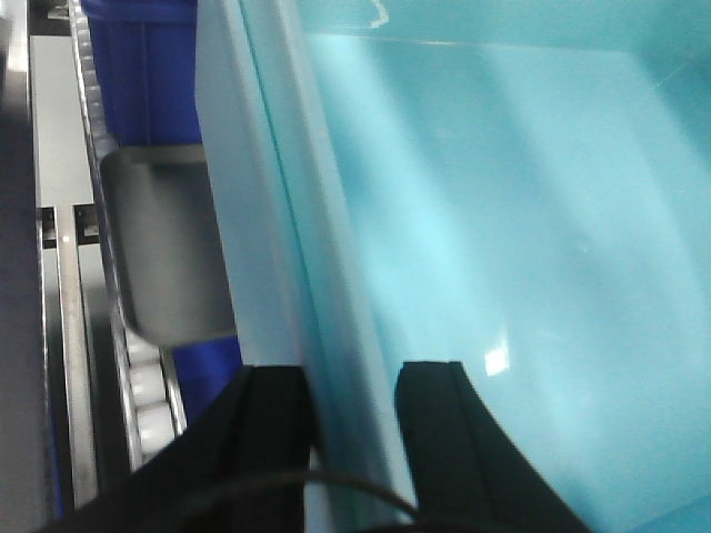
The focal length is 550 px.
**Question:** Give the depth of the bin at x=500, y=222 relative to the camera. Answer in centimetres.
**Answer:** 23.9 centimetres

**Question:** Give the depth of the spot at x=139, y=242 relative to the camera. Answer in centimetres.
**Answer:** 49.5 centimetres

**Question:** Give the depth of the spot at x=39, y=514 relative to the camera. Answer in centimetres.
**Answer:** 30.6 centimetres

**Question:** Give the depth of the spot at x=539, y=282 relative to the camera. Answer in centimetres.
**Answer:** 23.5 centimetres

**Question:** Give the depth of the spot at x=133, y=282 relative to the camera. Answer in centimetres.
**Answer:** 46.8 centimetres

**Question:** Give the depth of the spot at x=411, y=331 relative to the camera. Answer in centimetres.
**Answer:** 21.5 centimetres

